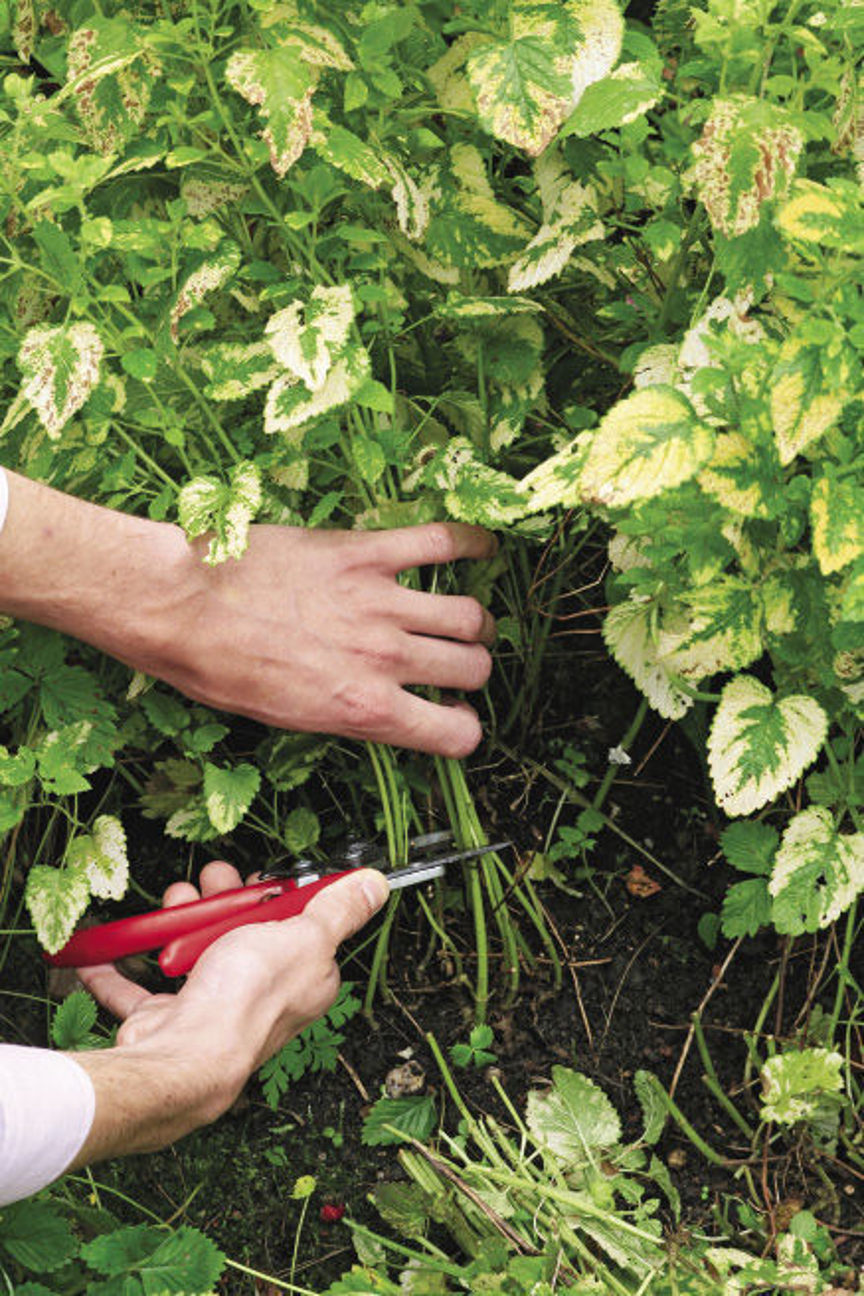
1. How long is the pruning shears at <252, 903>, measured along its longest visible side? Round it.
19cm
